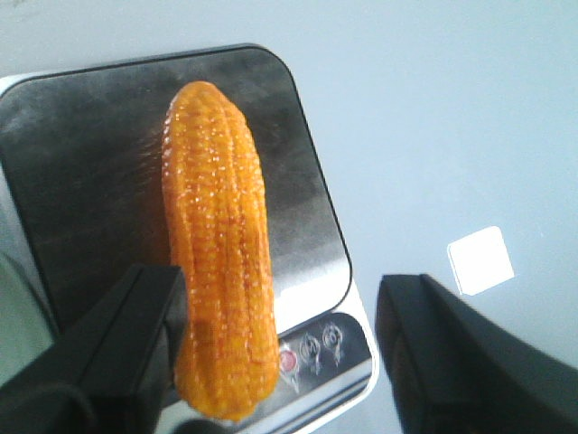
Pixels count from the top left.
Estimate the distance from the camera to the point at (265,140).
Approximately 219 mm.
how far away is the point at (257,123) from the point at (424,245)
Approximately 155 mm.
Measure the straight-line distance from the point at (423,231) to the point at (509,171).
Approximately 103 mm.
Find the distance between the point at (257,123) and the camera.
Approximately 218 mm.
